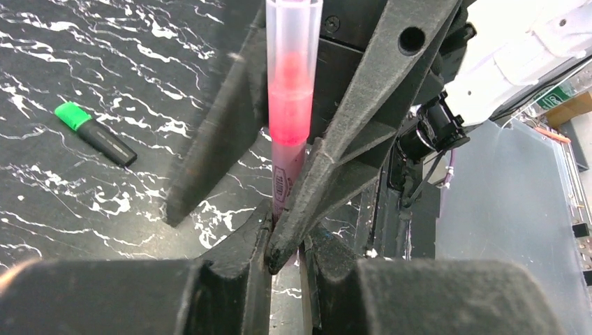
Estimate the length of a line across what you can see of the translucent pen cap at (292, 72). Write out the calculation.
Actual span ~ 1.2 cm
Opposite edges: (268, 72), (314, 72)
Apparent span = 314 - 268 = 46 px
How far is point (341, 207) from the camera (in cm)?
48.0
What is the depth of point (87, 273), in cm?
3.3
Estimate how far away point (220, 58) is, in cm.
52.1
